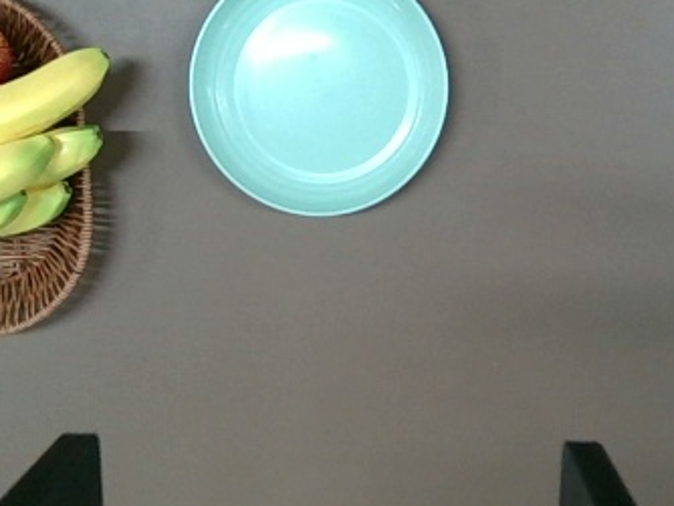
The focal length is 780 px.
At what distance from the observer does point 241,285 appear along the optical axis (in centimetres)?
65.6

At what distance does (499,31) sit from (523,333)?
0.809ft

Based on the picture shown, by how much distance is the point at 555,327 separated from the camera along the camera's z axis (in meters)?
0.642

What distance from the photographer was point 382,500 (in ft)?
2.261

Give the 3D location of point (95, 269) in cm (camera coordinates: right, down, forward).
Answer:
(-19.9, 1.2, 66.4)

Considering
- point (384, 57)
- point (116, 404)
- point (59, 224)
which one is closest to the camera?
point (384, 57)

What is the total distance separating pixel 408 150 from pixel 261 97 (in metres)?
0.123

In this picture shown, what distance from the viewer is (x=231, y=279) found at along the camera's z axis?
656 mm

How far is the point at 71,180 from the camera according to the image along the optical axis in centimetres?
62.3

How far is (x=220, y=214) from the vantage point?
64.5 centimetres

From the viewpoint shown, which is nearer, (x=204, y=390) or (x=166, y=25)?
(x=166, y=25)

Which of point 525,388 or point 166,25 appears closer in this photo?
point 166,25

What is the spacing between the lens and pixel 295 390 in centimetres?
67.3

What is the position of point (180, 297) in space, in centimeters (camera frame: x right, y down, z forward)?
(-12.9, 3.6, 66.3)

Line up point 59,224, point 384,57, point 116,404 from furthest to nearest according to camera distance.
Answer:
point 116,404 → point 59,224 → point 384,57

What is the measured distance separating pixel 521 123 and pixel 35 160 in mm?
364

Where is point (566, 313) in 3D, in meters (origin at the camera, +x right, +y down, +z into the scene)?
(0.189, 0.049, 0.639)

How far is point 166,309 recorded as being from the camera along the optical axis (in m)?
0.667

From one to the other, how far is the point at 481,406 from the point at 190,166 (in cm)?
31.2

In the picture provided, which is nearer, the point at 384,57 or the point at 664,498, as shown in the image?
the point at 384,57

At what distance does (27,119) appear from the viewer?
0.560 m

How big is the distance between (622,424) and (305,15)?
0.426 meters

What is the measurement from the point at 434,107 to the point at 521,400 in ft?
0.841
